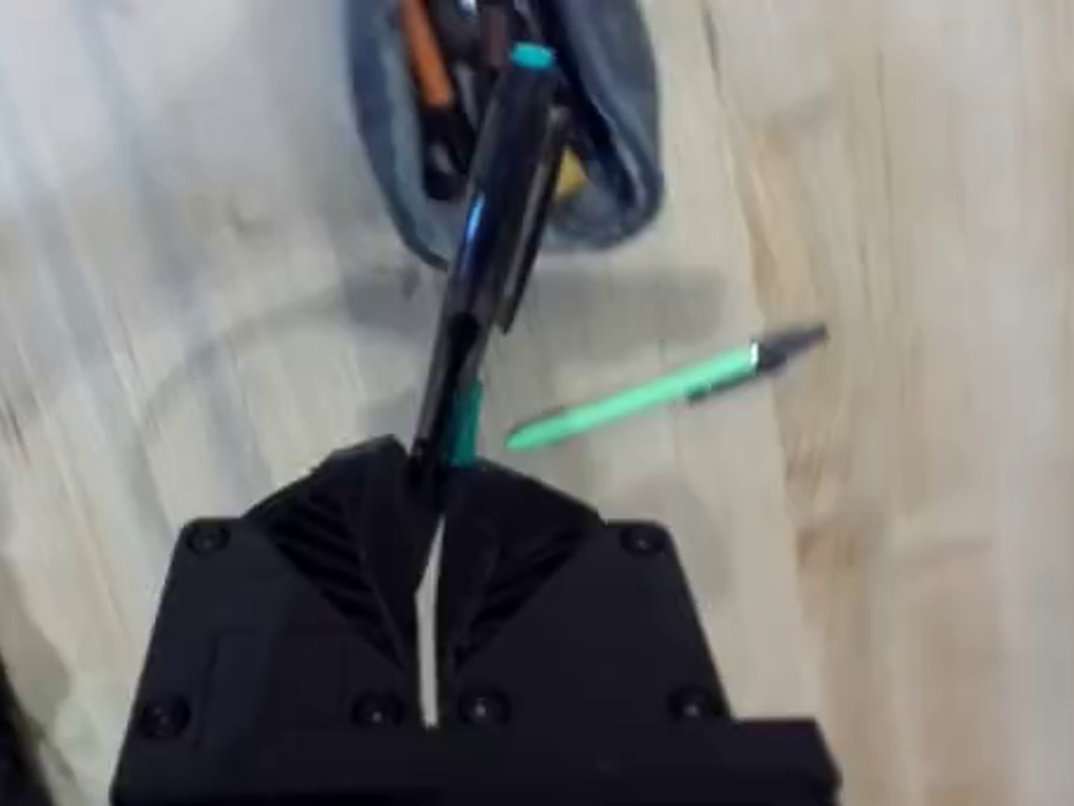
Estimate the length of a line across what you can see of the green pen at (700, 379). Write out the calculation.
Actual span ≈ 14.5 cm
Edges: (513, 449), (824, 333)
Apparent span = √((824 − 513)² + (449 − 333)²) = 332 px
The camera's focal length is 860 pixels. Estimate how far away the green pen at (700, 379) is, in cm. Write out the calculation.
Depth = focal length × actual span / apparent span = 860 × 14.5 / 332 = 37.6 cm
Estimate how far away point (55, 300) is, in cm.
37.7
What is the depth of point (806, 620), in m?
0.41
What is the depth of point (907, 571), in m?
0.40
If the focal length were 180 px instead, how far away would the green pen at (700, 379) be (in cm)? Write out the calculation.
Depth = focal length × actual span / apparent span = 180 × 14.5 / 332 = 7.9 cm
